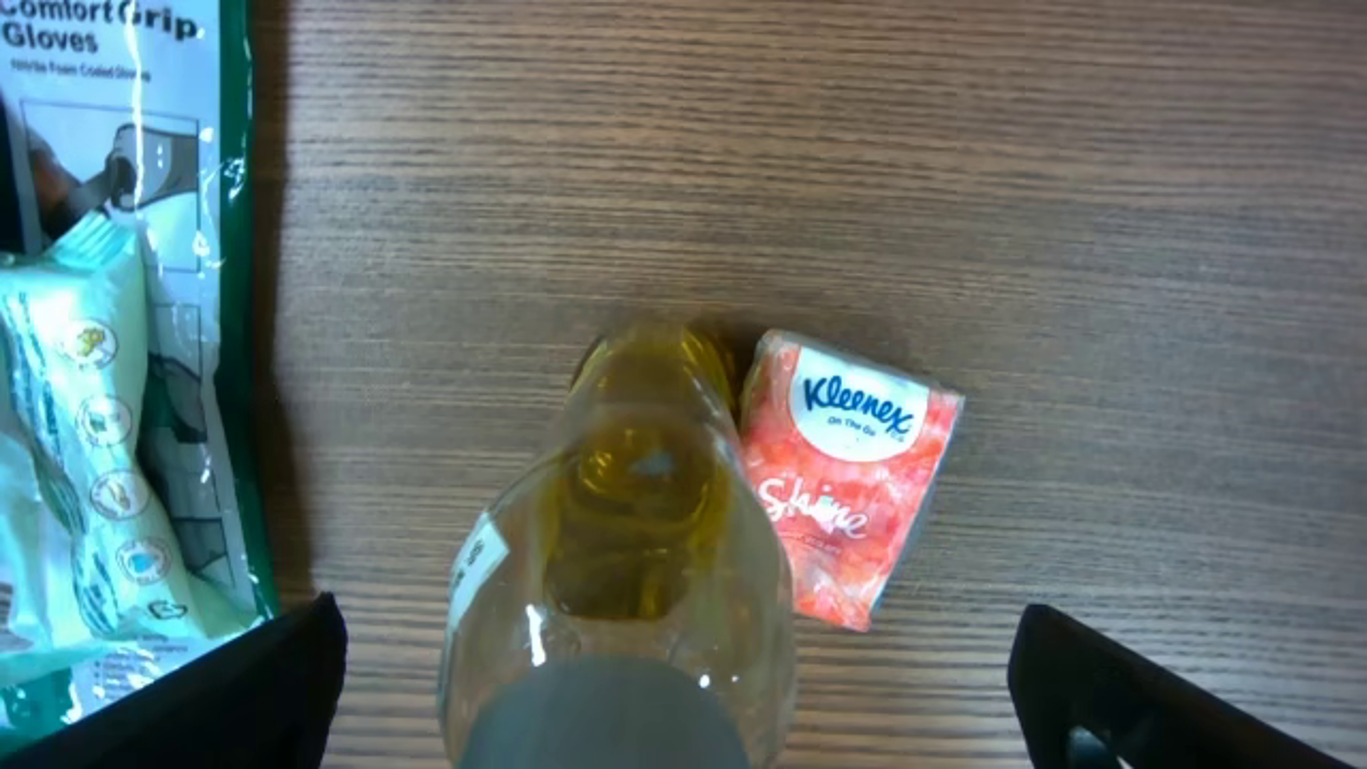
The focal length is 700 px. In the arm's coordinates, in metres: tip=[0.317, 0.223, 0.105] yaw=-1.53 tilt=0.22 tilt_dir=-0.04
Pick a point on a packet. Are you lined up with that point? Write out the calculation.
Packet: at (846, 426)
Going straight down, the gripper lands at: (672, 416)
Offset right in the image ≈ 0.044 m
Offset up in the image ≈ 0.006 m
Image right, in the arm's axes = (cos(yaw), sin(yaw)) = (cos(-1.53), sin(-1.53)) = (0.041, -0.999)
Image up, in the arm's axes = (-sin(yaw), cos(yaw)) = (0.999, 0.041)
Move = offset right · image right + offset up · image up = 0.044 · (0.041, -0.999) + 0.006 · (0.999, 0.041) = (0.008, -0.044) m
New position = tip + move = (0.317, 0.223) + (0.008, -0.044) = (0.325, 0.179) m
Distance to move = √(0.008² + (-0.044)²) = 0.045 m
Lined up (within 0.02 m)? 0.045 ≥ 0.02, so no
